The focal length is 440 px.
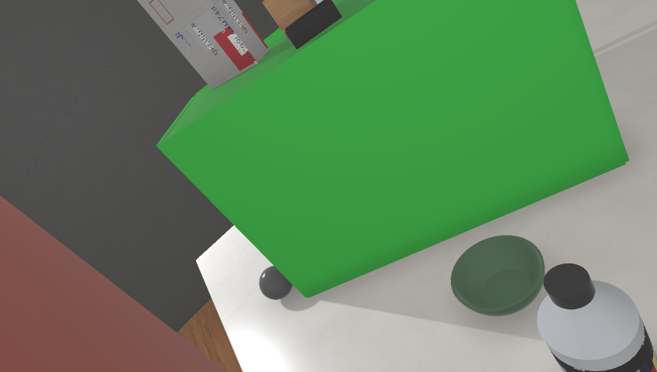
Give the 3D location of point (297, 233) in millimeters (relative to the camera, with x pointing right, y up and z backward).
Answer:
(-45, -68, -633)

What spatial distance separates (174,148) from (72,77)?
6.836 feet

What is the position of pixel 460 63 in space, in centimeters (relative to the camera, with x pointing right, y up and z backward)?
(14.4, 13.3, -48.3)

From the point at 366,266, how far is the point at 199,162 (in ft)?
0.941

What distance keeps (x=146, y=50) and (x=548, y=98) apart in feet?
7.675

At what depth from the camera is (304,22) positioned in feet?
1.589

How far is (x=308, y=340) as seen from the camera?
63.9 centimetres

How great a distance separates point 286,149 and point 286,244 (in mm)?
160

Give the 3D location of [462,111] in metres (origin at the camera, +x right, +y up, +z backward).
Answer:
(0.156, 0.087, -0.514)

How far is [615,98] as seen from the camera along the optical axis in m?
0.639

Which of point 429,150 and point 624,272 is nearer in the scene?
point 624,272

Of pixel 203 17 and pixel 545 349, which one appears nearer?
pixel 545 349

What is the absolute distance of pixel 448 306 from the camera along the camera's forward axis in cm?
54.1

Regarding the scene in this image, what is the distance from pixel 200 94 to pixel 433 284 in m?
0.432

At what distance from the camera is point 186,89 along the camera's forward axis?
251.8 cm

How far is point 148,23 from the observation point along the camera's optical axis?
2365mm

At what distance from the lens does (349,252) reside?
64.9 cm

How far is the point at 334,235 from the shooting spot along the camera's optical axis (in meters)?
0.632

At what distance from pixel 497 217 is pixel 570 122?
15.4 cm

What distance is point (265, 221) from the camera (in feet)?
2.044
